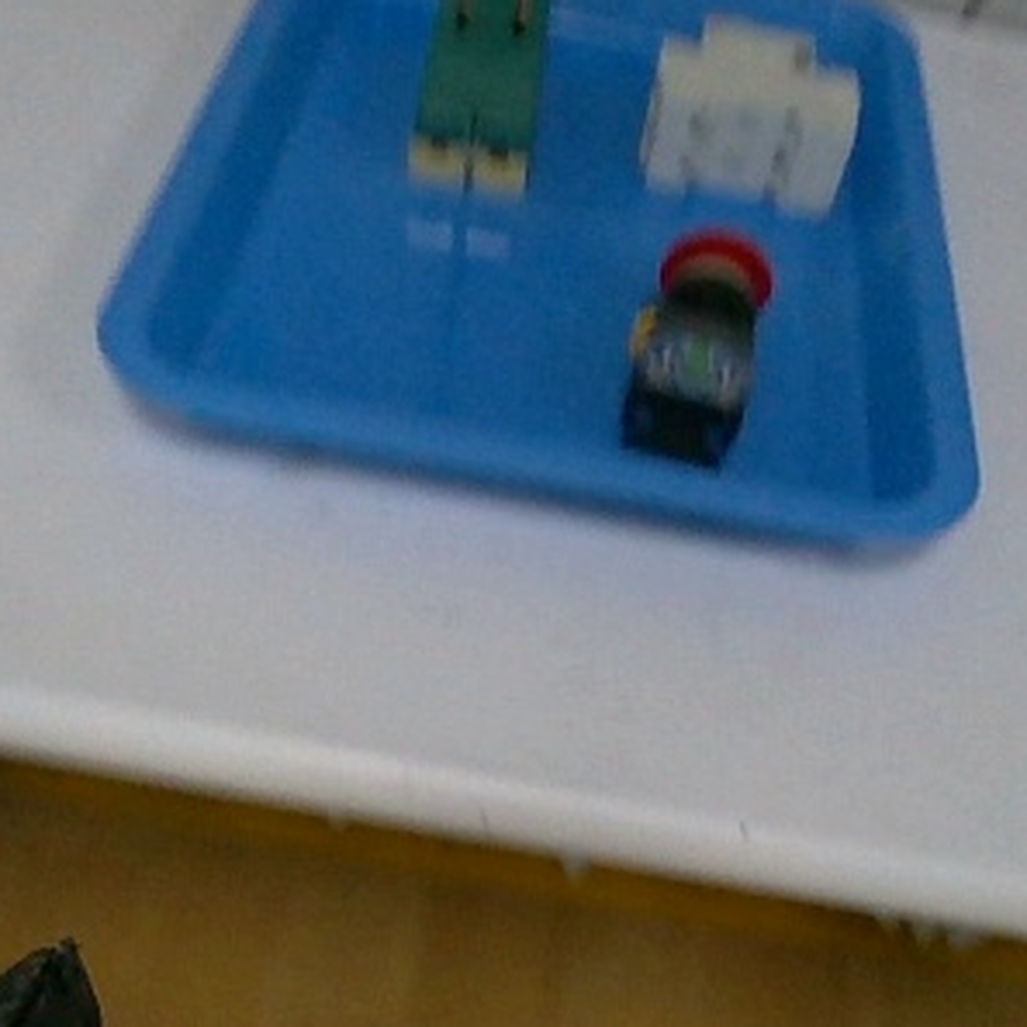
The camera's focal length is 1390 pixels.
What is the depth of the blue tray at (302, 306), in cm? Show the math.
Actual span ≈ 25.9 cm
Edges: (184, 139), (952, 284)
Apparent span = √((952 - 184)² + (284 - 139)²) = 782 px
Depth = focal length · actual span / apparent span = 1390 · 25.9 / 782 = 46.0 cm
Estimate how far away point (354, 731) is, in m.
0.359
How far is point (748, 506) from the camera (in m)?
0.387
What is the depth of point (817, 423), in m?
0.456
